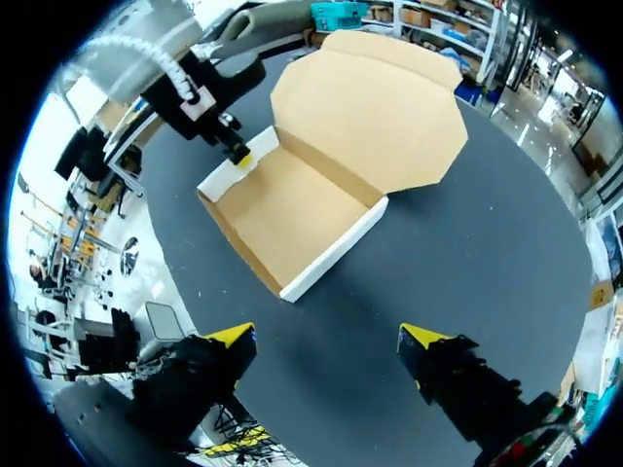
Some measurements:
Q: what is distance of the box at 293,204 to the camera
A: 24.9 centimetres
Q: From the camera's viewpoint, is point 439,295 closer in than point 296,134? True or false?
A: True
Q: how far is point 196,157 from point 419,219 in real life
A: 40.5 centimetres
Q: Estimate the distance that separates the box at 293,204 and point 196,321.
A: 19.9 centimetres
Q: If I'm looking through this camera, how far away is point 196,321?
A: 21.4 centimetres
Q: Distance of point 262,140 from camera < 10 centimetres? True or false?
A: False
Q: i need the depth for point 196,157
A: 31.4 centimetres
